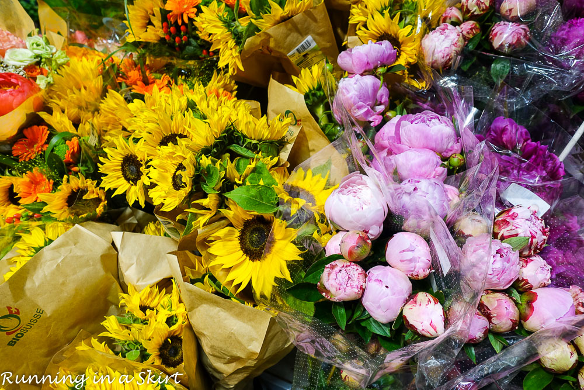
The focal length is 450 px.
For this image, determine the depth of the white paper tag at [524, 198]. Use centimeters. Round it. 62
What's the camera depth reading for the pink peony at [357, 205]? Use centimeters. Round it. 52
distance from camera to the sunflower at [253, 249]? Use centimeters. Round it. 63
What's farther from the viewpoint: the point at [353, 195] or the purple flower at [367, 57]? purple flower at [367, 57]
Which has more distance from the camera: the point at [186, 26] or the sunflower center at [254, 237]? point at [186, 26]
